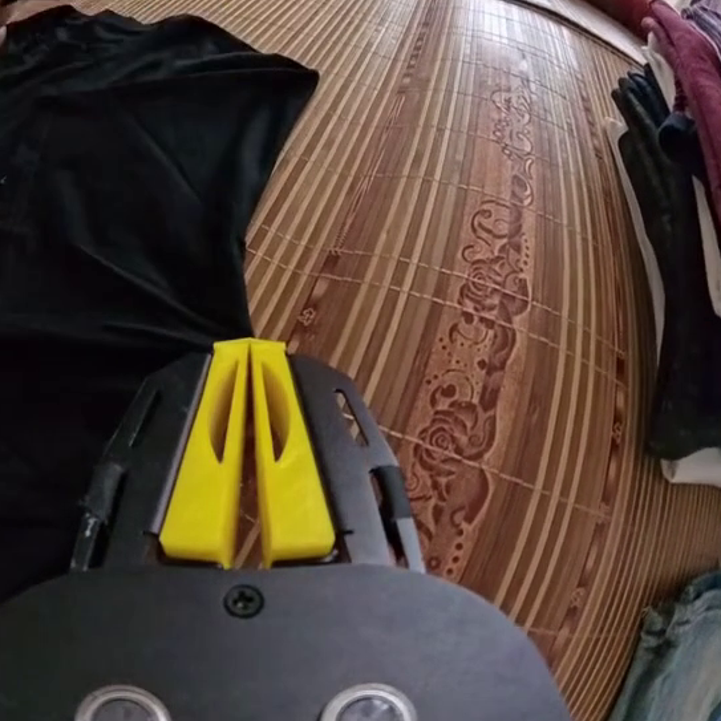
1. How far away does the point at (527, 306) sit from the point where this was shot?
Roughly 22.7 cm from the viewpoint.
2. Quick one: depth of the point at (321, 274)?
I'd estimate 22.3 cm.
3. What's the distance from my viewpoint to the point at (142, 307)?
Approximately 18.9 cm.
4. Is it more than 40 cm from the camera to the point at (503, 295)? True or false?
False.
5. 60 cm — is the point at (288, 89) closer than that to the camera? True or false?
True.
